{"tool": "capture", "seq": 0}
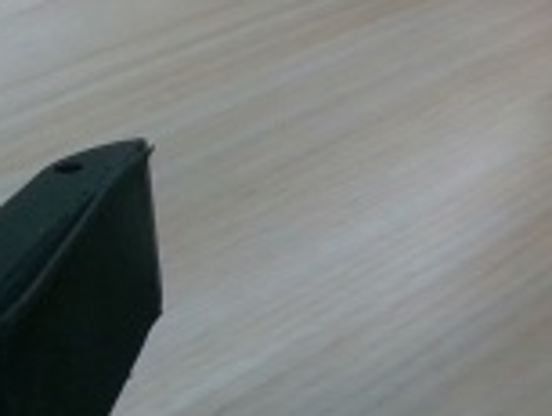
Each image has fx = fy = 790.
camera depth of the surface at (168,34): 18 centimetres.
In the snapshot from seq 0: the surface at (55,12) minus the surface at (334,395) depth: 4 centimetres.
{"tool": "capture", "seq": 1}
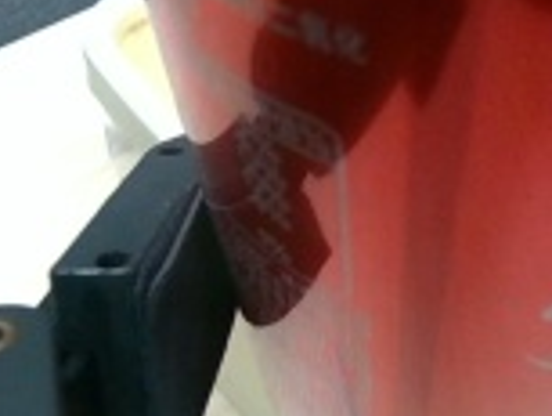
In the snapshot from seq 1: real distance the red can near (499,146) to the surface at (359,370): 3 centimetres.
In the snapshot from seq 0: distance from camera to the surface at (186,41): 18 centimetres.
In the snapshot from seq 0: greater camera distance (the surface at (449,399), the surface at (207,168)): The surface at (207,168).
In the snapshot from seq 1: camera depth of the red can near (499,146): 5 centimetres.
